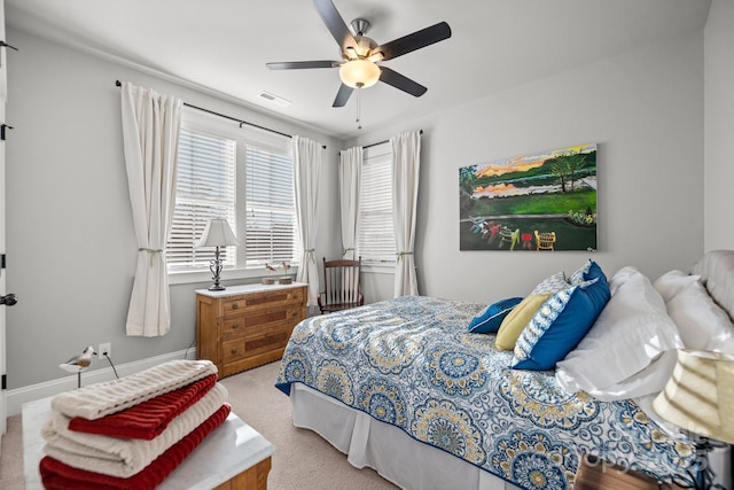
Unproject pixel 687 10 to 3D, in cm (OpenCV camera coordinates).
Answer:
(216, -158, 224)

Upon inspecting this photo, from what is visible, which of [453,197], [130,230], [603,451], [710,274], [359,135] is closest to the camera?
[603,451]

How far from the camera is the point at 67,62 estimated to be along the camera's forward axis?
2.67m

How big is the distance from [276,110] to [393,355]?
3.32 metres

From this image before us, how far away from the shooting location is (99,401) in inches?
30.9

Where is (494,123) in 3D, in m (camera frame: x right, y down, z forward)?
(1.33, -1.27, 3.46)

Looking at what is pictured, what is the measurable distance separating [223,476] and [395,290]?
3342 millimetres

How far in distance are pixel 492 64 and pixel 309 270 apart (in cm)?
299

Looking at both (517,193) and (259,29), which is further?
(517,193)

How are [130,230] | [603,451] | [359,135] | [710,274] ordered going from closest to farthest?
[603,451] < [710,274] < [130,230] < [359,135]

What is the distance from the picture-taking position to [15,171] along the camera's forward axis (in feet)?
8.00

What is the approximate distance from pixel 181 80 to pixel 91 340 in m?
2.48

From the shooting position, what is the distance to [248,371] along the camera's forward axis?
3297 millimetres

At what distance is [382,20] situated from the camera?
7.72 ft

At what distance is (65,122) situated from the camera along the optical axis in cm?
266

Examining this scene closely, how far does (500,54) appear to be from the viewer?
276 centimetres

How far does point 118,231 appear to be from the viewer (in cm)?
291

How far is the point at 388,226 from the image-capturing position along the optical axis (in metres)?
4.46

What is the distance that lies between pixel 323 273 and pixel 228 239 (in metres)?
1.56

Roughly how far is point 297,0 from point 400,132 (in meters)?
2.28

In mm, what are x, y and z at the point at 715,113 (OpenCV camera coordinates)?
(2236, -847, 2133)

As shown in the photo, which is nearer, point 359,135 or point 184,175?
point 184,175
